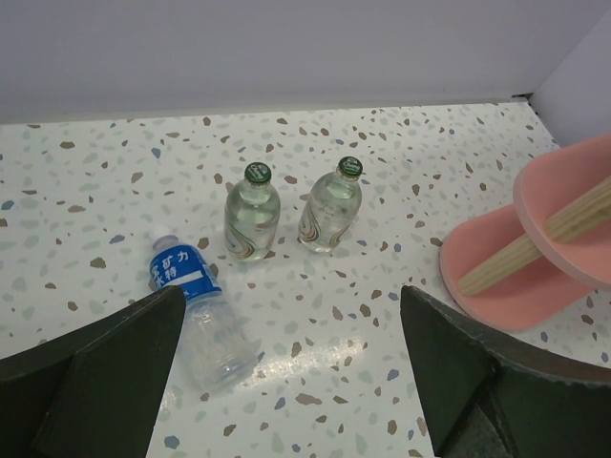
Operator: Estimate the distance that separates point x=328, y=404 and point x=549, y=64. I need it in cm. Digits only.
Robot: 85.2
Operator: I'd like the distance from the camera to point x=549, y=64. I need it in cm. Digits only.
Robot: 81.4
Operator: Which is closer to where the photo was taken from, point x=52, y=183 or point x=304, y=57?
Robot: point x=52, y=183
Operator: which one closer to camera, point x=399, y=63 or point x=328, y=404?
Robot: point x=328, y=404
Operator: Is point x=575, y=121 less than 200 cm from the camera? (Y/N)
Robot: Y
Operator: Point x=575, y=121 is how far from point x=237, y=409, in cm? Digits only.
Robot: 89.6
